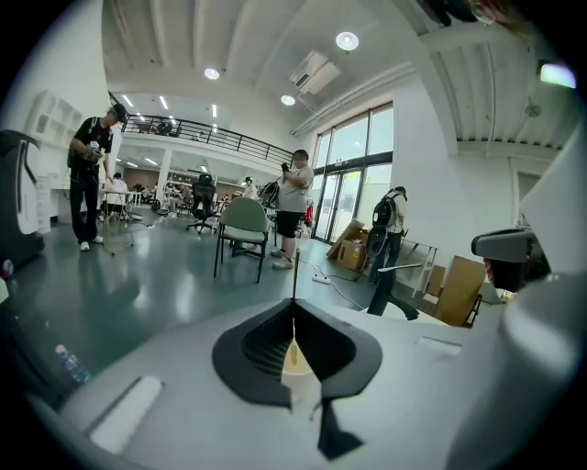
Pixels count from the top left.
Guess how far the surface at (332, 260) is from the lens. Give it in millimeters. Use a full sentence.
The range from the camera to the surface at (332, 260) is 2761 mm.
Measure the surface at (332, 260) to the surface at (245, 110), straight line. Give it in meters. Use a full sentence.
Going straight from the surface at (332, 260) to the surface at (245, 110) covers 6.744 m.
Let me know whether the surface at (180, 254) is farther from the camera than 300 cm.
No.
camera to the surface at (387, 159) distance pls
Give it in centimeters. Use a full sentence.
In this image, the depth of the surface at (387, 159) is roughly 278.1 cm.
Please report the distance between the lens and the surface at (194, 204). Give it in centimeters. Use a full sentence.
The estimated depth of the surface at (194, 204) from the camera is 253.6 cm.
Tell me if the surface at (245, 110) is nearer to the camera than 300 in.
Yes.
